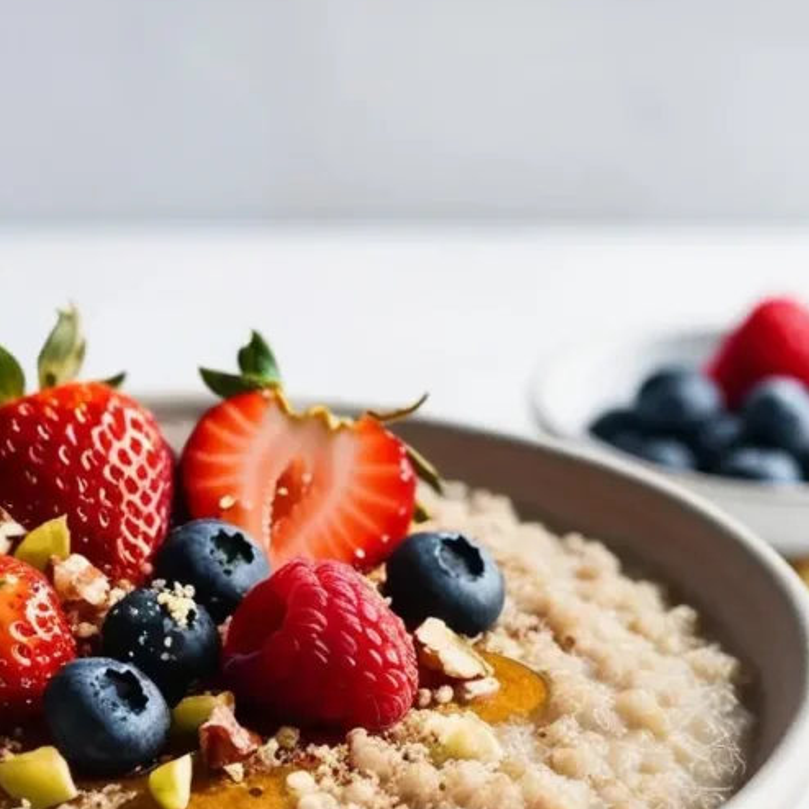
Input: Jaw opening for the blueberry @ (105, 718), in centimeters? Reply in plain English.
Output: The breadth of the blueberry @ (105, 718) is about 1.6 cm.
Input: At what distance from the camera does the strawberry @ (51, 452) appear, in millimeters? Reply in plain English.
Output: Relative to the camera, the strawberry @ (51, 452) sits at a depth of 397 mm.
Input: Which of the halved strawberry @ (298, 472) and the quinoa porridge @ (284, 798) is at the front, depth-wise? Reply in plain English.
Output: Between the halved strawberry @ (298, 472) and the quinoa porridge @ (284, 798), the one closer to the camera is the quinoa porridge.
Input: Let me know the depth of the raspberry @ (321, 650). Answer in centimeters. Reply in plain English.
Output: The raspberry @ (321, 650) has a depth from the camera of 36.6 cm.
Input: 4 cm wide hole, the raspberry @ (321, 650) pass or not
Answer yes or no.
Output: Yes.
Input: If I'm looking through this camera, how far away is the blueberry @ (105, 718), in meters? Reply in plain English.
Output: In this image, the depth of the blueberry @ (105, 718) is roughly 0.356 m.
